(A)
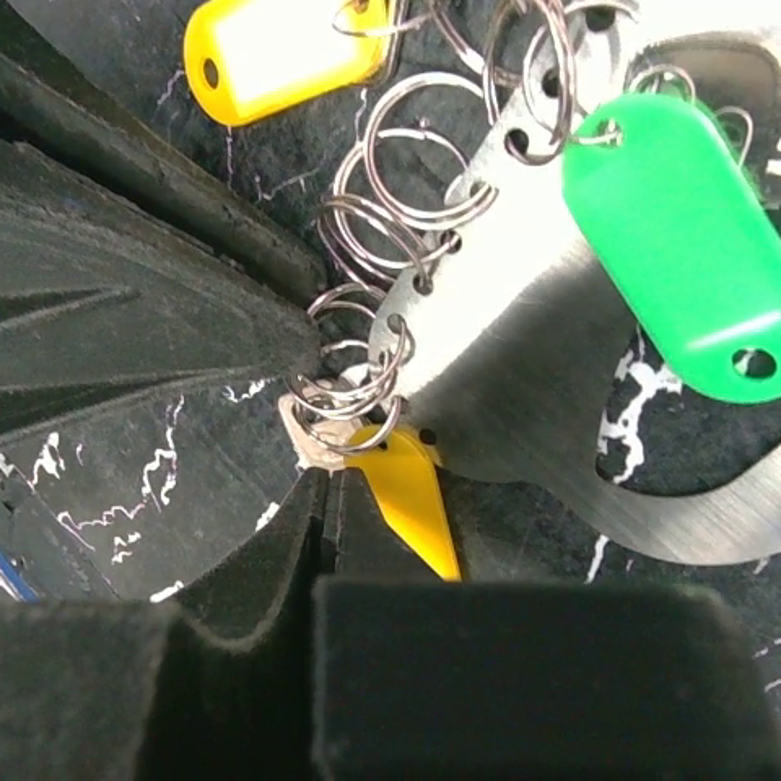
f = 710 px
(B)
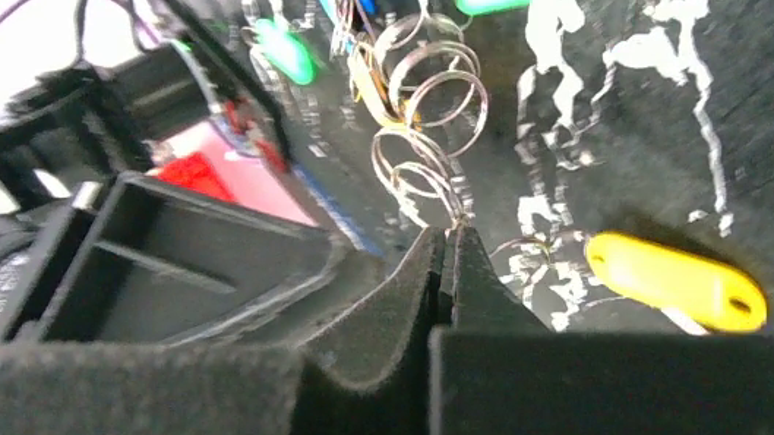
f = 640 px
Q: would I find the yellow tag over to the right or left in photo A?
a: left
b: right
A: a
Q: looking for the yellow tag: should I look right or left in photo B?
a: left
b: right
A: b
